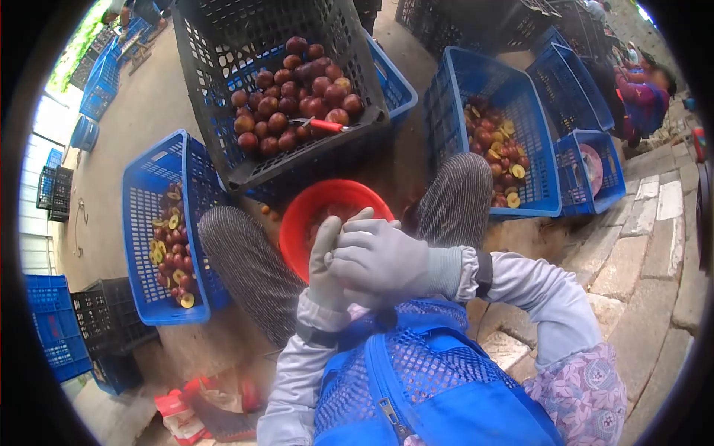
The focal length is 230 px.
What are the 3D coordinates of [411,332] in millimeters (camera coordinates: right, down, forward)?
(46, 114, 211)

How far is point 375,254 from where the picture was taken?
0.779ft

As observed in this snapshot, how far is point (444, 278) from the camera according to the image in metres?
0.245

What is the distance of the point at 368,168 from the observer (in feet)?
2.594

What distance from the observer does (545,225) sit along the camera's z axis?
821 mm

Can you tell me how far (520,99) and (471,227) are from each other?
0.702m

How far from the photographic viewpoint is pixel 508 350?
1.662 ft

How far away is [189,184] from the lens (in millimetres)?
472

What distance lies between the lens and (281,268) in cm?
39.0

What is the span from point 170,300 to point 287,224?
0.614 m

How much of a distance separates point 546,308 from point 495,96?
880 millimetres

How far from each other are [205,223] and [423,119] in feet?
2.666

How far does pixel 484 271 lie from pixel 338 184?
0.402m

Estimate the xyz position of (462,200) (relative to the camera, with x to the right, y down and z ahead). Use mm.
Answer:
(156, -33, 352)

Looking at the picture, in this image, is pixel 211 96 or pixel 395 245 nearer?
pixel 395 245

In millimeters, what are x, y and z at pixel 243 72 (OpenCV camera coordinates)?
(-354, -428, 479)

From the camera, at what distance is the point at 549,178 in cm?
56.8

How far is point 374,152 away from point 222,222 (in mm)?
534

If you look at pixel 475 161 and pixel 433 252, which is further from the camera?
pixel 475 161

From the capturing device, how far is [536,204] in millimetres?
625
